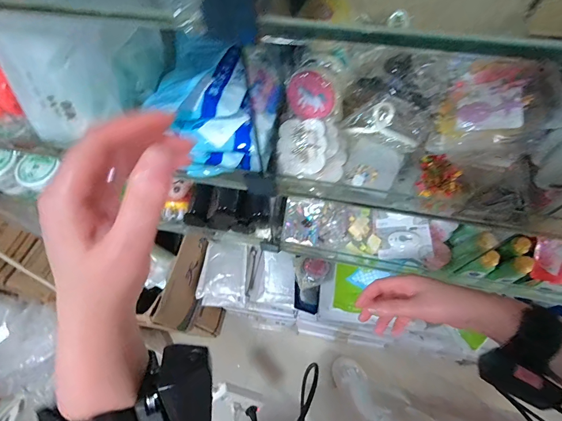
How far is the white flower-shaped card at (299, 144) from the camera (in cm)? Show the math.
Opposite edges: (298, 118), (298, 176)
Real size ≈ 8.0 cm
Apparent size = 176 − 118 = 58 px
Focal length ≈ 320 px
Depth = focal length × real size / apparent size = 320 × 8.0 / 58 = 44.1 cm
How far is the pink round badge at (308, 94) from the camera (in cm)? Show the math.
Opposite edges: (286, 94), (336, 94)
Real size ≈ 6.9 cm
Apparent size = 336 − 286 = 50 px
Depth = focal length × real size / apparent size = 320 × 6.9 / 50 = 44.2 cm
